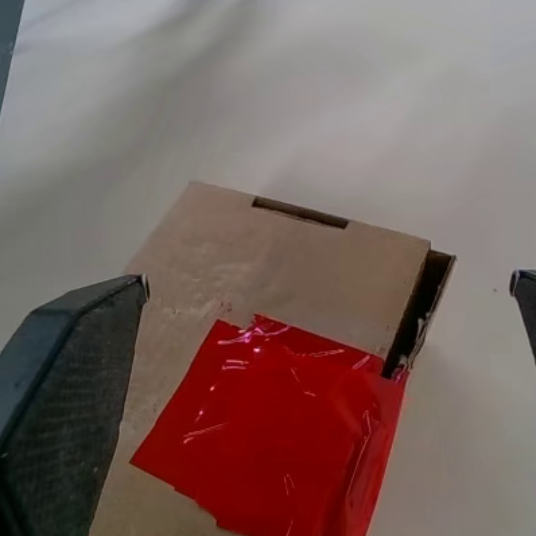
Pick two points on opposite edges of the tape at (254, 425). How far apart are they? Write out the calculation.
Physical size ≈ 5.5 cm
Edges: (173, 397), (384, 472)
Size in pixels = √((384 − 173)² + (472 − 397)²) = 224 px
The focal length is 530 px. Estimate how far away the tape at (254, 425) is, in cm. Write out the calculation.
Depth = focal length × physical size / size in pixels = 530 × 5.5 / 224 = 13.0 cm
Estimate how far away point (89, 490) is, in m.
0.075
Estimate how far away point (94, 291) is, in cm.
8.6
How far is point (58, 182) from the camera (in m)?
0.285
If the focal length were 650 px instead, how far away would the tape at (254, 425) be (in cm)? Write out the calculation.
Depth = focal length × physical size / size in pixels = 650 × 5.5 / 224 = 16.0 cm
